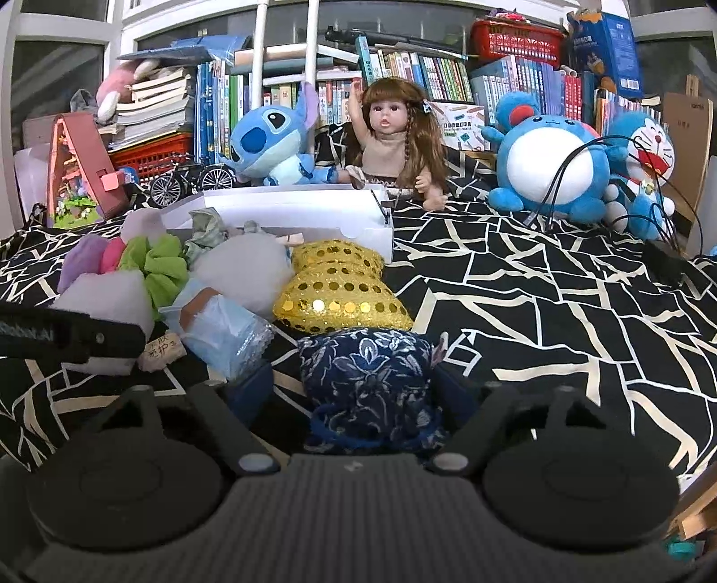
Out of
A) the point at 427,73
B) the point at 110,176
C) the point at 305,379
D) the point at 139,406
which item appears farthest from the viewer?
the point at 427,73

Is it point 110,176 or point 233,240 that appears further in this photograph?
point 110,176

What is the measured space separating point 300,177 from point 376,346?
44.9 centimetres

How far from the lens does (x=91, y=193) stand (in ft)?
1.580

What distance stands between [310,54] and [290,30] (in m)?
0.354

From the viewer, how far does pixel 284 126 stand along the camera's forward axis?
1.640 ft

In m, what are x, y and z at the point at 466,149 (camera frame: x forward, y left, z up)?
(0.605, -0.225, 0.273)

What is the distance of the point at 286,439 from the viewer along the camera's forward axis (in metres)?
0.136

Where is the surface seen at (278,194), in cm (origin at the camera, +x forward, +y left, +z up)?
(49.9, 11.7, 14.1)

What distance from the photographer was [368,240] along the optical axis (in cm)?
29.7

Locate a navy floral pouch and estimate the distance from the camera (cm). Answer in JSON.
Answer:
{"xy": [368, 381], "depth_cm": 13.1}

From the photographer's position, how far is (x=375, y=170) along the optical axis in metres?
0.549

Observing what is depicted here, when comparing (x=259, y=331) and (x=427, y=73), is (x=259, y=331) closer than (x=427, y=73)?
Yes

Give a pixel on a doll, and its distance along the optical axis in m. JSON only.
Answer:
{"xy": [395, 143], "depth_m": 0.520}

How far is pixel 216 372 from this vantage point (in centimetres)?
17.2

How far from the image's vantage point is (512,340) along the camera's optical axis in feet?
0.649

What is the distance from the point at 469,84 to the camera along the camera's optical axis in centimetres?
59.9

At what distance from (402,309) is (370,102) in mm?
423

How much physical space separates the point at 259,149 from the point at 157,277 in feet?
1.210
